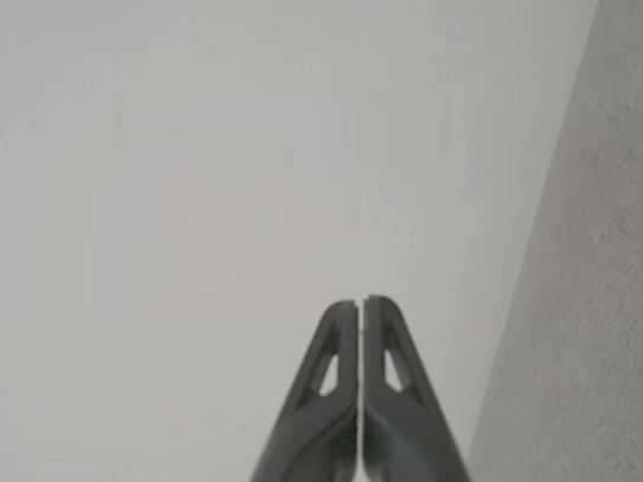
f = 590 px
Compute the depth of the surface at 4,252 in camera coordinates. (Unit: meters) ~0.577 m
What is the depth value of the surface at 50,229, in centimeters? ~57.0 cm
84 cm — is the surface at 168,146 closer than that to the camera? yep
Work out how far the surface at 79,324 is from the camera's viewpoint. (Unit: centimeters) ~61.7 cm
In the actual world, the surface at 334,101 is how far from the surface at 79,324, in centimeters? ~34.8 cm
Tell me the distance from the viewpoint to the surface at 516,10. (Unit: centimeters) ~48.6 cm
